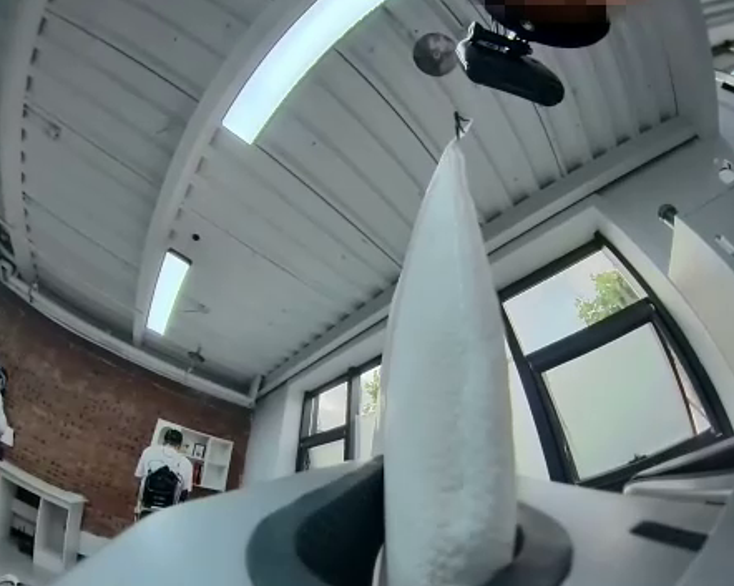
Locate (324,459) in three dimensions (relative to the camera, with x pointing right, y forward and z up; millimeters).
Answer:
(-493, 2305, -1736)

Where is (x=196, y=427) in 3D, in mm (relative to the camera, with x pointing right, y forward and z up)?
(-2299, 2731, -1669)

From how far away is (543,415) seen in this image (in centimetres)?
103.5

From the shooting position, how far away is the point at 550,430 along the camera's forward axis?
38.04 inches

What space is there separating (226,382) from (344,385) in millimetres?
2027

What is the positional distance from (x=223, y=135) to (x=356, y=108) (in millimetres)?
811

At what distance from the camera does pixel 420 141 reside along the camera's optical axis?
4.544 ft

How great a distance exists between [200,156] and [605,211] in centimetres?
252.2

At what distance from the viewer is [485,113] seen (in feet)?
4.016

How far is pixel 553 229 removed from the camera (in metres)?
1.363

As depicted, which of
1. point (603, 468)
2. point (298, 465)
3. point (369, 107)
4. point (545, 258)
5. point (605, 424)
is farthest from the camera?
point (298, 465)

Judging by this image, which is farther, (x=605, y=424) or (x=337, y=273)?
(x=337, y=273)

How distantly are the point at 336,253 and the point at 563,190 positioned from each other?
65.66 inches

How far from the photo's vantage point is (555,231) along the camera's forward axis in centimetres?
137.1

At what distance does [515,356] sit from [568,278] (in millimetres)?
691

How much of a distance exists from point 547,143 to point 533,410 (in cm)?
164.6

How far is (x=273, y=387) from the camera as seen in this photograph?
3180mm

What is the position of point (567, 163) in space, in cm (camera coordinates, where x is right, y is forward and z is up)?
(129.4, 131.5, 92.9)

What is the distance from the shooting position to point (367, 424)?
6.975 feet

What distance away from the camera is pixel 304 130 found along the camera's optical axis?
137.1cm

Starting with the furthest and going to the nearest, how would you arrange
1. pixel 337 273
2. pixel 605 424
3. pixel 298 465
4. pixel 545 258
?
pixel 298 465 > pixel 337 273 > pixel 545 258 > pixel 605 424

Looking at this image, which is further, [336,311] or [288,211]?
[336,311]

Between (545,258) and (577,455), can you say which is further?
(545,258)
